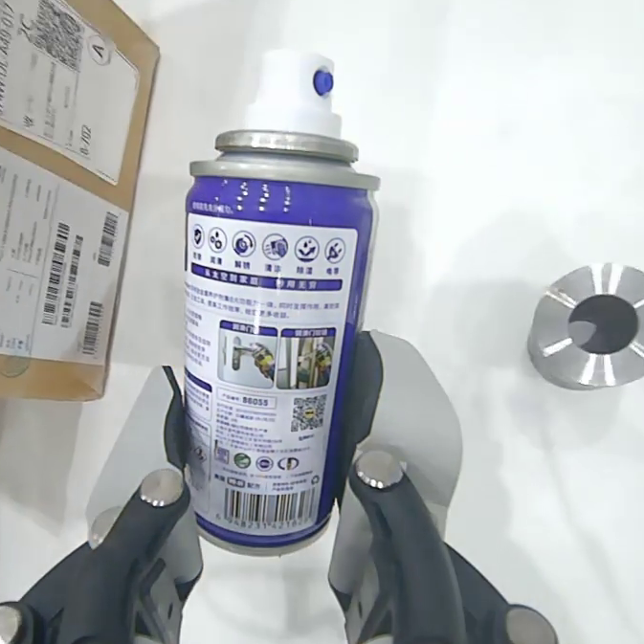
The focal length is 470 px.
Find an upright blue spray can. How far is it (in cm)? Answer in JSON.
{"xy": [279, 276], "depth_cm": 8.6}
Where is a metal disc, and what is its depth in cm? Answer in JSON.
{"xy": [604, 326], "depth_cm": 13.9}
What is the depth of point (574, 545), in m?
0.183
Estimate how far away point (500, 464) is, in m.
0.198
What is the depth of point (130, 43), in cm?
27.1
